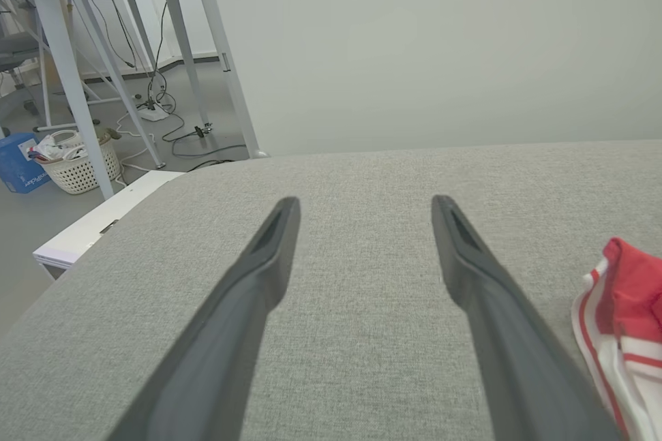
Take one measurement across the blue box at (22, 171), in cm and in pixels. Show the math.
Actual span ≈ 22.0 cm
Opposite edges: (6, 137), (32, 190)
Apparent span = √((32 − 6)² + (190 − 137)²) = 59 px
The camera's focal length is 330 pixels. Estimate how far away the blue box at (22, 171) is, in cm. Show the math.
Distance from the camera = focal length × actual span ÷ apparent span = 330 × 22.0 ÷ 59 = 123.1 cm
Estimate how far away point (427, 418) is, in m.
0.17
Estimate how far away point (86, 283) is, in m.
0.30
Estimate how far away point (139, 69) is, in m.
2.43
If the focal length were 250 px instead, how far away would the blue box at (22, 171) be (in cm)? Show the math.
Distance from the camera = focal length × actual span ÷ apparent span = 250 × 22.0 ÷ 59 = 93.2 cm
